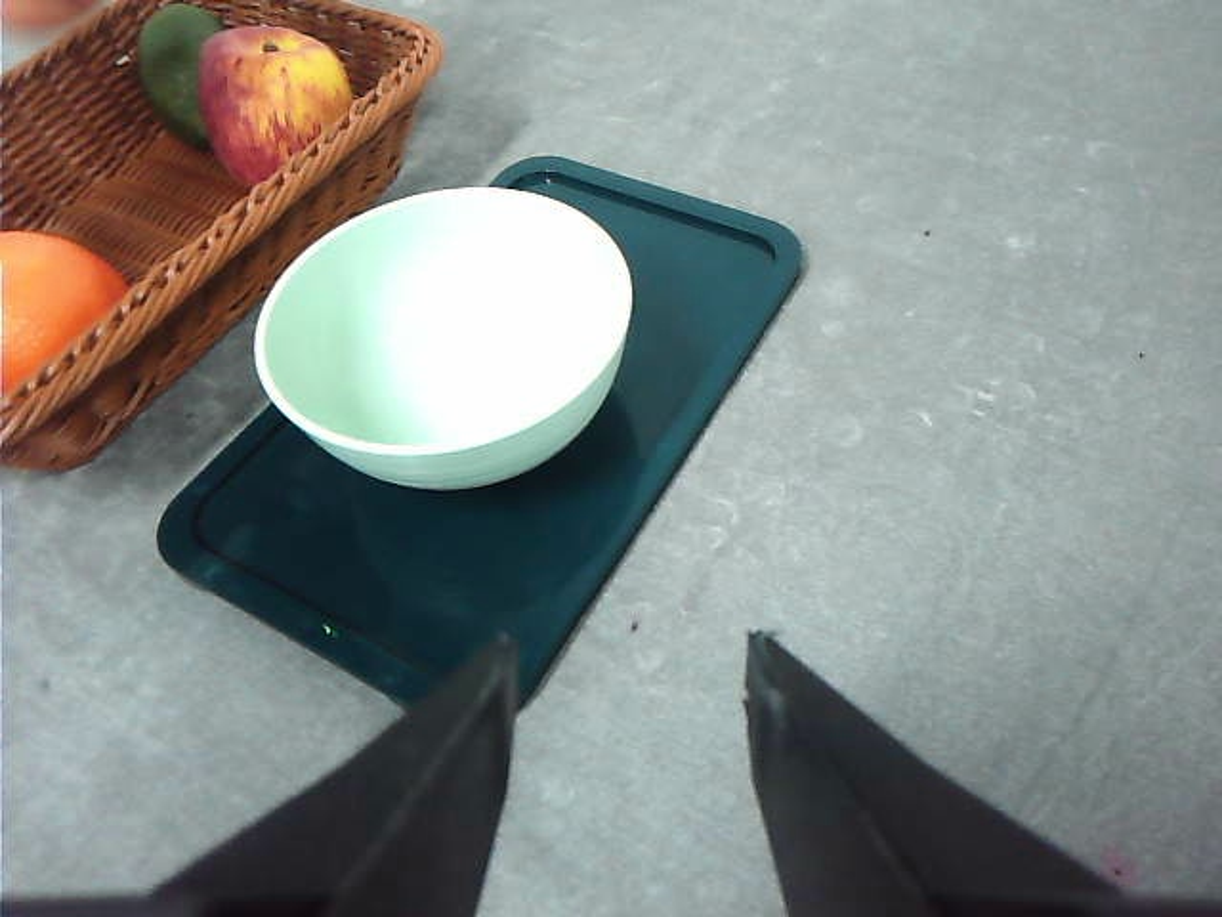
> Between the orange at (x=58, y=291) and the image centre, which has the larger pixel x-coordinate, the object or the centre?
the centre
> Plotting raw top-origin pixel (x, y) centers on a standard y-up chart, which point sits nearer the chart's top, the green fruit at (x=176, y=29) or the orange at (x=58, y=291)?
the orange
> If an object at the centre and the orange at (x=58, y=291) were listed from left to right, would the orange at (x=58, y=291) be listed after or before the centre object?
before
